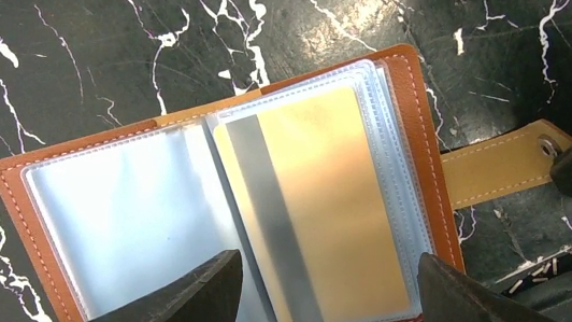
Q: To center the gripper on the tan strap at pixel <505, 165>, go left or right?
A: Right.
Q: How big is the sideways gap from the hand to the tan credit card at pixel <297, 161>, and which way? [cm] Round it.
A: 1 cm left.
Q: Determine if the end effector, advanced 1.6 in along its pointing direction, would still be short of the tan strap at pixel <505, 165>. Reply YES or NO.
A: NO.
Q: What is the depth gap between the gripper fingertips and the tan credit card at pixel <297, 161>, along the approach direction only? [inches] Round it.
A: About 1 in.
